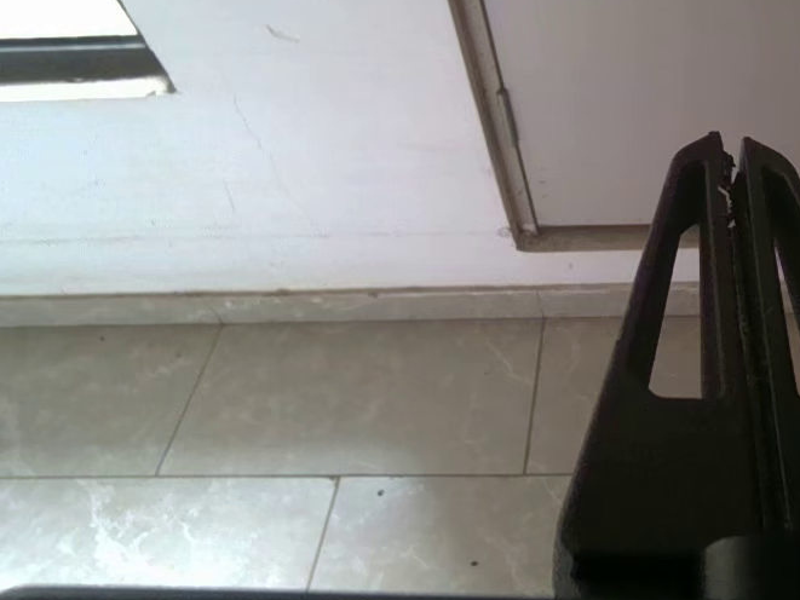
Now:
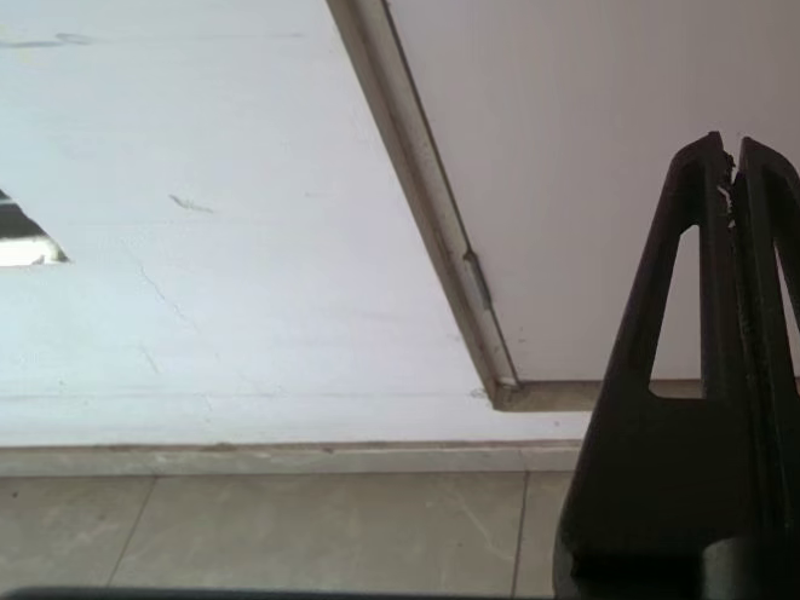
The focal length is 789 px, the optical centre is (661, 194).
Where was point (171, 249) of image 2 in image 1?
[260, 80]
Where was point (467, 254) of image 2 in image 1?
[500, 90]
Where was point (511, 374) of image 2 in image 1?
[532, 220]
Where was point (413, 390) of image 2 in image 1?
[449, 228]
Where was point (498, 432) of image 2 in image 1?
[519, 276]
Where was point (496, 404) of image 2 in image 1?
[519, 245]
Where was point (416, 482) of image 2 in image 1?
[448, 326]
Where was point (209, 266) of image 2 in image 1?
[290, 97]
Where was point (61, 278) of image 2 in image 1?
[167, 110]
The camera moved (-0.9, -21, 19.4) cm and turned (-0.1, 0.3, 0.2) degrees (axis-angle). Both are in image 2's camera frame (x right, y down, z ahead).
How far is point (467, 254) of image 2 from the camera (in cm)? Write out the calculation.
In image 1: (500, 90)
Lens distortion: small
Corrected for the turn = (500, 90) rotated by (0.1, -0.3, -0.2) degrees = (495, 89)
Disparity in y = 89 - 254 = -165 px
Pixels from centre = 89 - 194 = -105 px
Depth = (focal length * move down - pixels from centre * move ahead) / disparity = (789 * (-21) - (-105) * 19.4) / (-165) = (-16569 - (-2037)) / (-165) = -14532 / (-165) = 88.1 cm
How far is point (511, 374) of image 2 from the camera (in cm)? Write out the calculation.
In image 1: (532, 220)
Lens distortion: small
Corrected for the turn = (532, 220) rotated by (0.1, -0.3, -0.2) degrees = (528, 219)
Disparity in y = 219 - 374 = -155 px
Pixels from centre = 219 - 194 = 25 px
Depth = (focal length * move down - pixels from centre * move ahead) / disparity = (789 * (-21) - 25 * 19.4) / (-155) = (-16569 - 485) / (-155) = -17054 / (-155) = 110.0 cm
